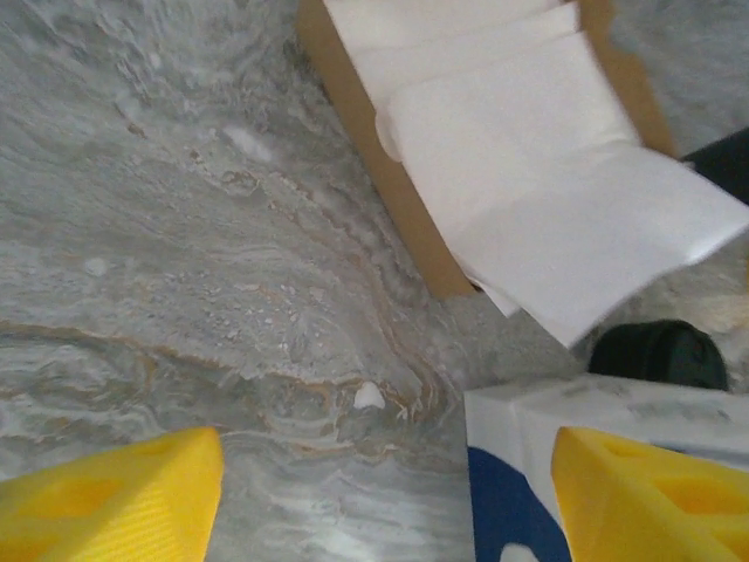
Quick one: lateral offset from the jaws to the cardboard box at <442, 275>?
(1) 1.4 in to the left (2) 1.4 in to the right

2

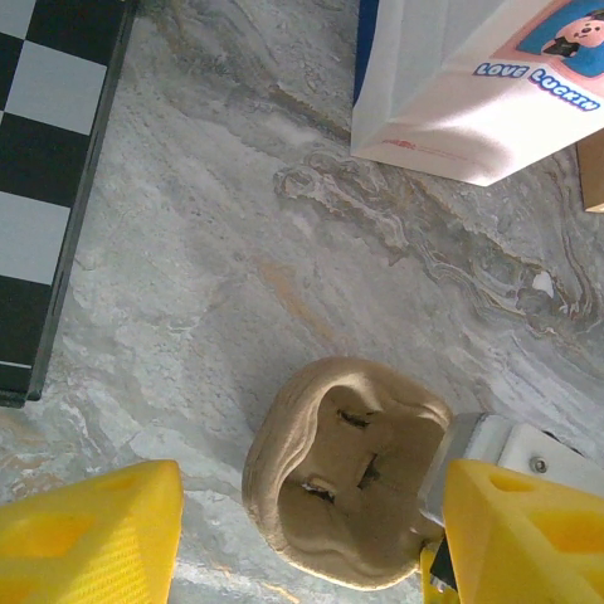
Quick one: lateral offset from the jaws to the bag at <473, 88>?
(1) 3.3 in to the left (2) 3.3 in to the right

2

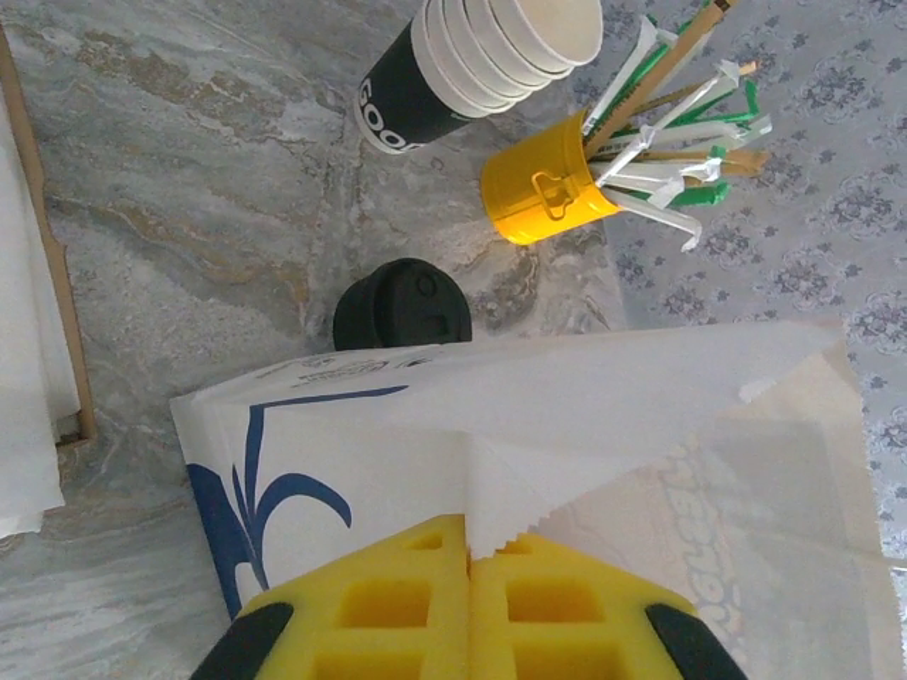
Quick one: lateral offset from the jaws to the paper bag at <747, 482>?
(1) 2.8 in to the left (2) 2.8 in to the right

2

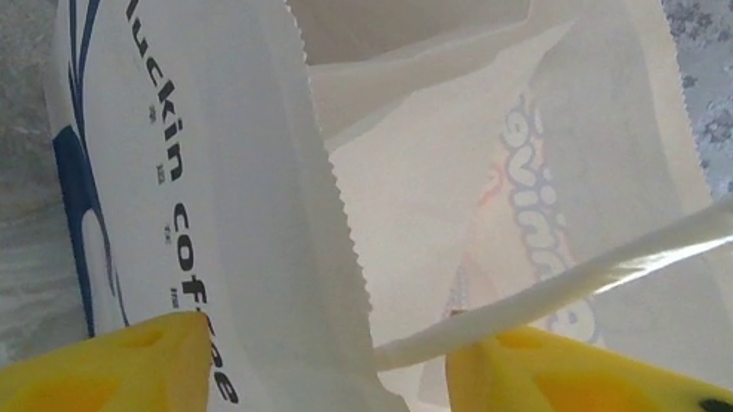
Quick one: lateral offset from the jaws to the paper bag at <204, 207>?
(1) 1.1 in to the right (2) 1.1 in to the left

2

